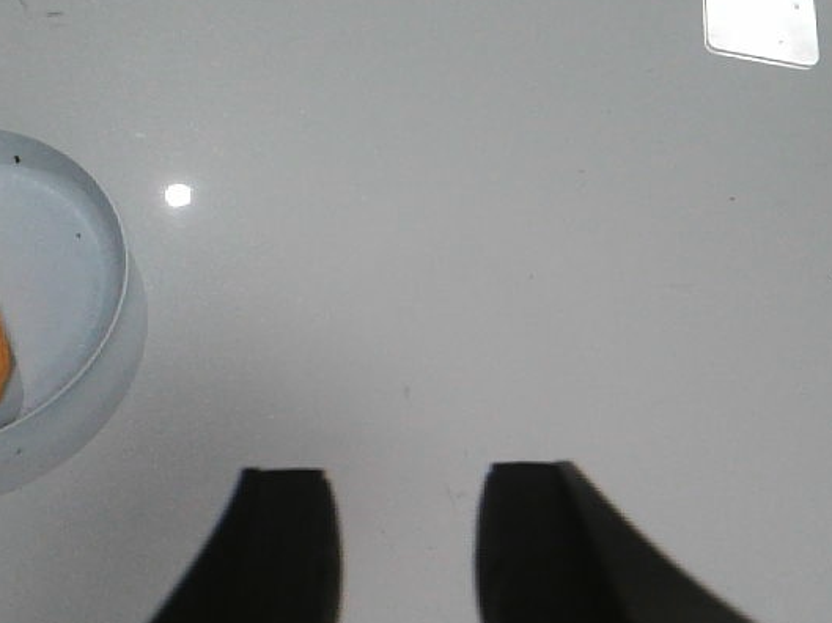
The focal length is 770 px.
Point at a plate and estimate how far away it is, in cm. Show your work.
Pixel: (41, 228)
Opposite edges: (19, 136), (19, 485)
Apparent span = 485 - 136 = 349 px
Real span: about 19.5 cm
Depth = focal length * real span / apparent span = 770 * 19.5 / 349 = 43.0 cm
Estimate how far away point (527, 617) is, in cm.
8.9
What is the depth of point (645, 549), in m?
0.093
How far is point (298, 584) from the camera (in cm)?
8.8
